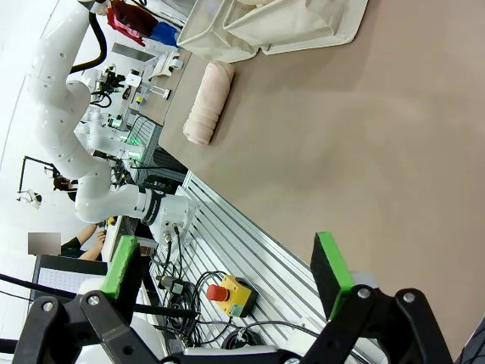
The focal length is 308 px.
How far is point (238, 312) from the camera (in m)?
0.660
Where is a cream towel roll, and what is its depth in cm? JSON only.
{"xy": [210, 103], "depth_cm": 73.9}
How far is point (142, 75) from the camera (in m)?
2.488
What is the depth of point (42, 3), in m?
3.790
